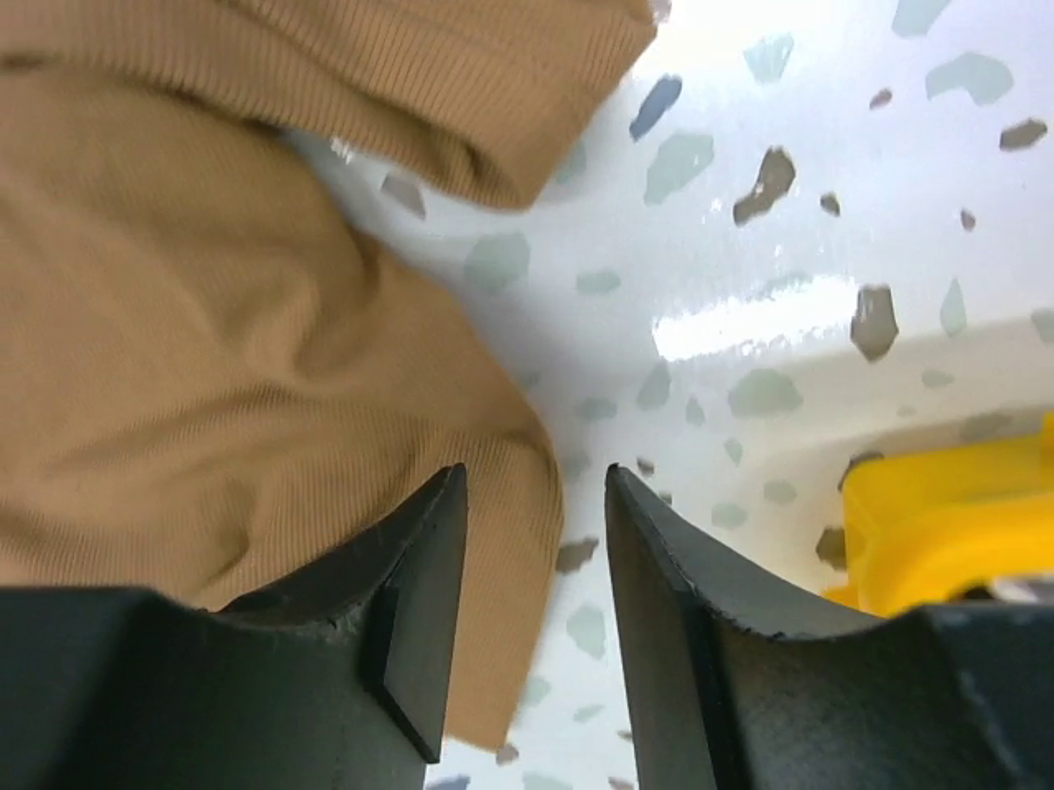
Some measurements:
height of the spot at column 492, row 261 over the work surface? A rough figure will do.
0.00 meters
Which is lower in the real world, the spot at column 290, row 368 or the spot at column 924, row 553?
the spot at column 290, row 368
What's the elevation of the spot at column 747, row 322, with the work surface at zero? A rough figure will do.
0.00 meters
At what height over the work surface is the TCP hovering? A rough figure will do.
0.04 meters
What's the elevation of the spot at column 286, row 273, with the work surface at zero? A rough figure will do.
0.02 meters
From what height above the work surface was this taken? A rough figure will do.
0.17 meters
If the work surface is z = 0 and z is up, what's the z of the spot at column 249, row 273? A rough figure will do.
0.02 meters
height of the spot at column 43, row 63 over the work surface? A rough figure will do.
0.02 meters
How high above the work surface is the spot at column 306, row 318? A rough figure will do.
0.02 meters
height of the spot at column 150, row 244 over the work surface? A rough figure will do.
0.03 meters
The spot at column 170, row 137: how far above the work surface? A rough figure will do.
0.02 meters
